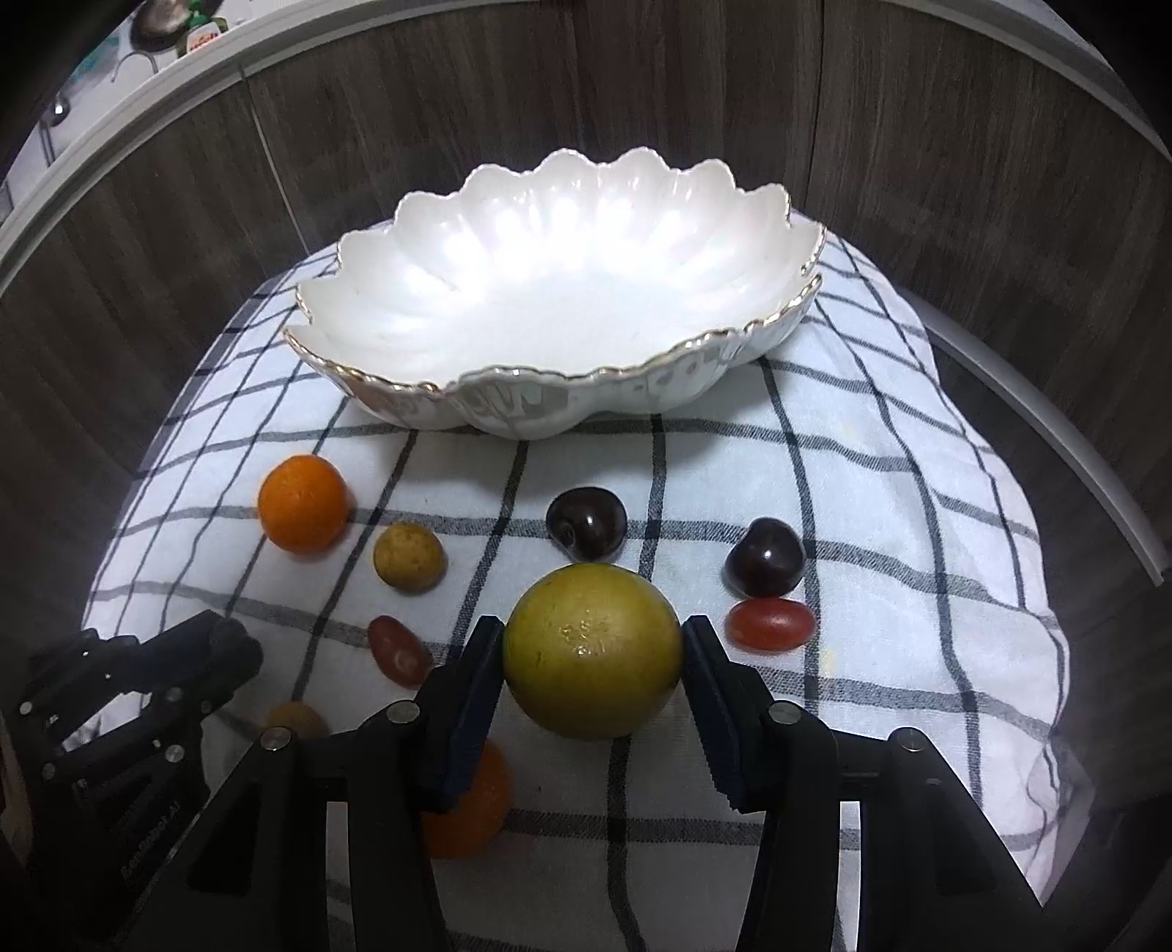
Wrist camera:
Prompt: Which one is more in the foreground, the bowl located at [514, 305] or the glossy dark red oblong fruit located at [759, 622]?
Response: the glossy dark red oblong fruit

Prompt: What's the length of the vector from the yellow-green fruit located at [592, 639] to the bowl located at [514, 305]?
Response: 224 millimetres

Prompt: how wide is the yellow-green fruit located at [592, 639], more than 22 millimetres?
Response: yes

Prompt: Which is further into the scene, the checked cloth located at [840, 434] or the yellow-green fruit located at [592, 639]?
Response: the checked cloth

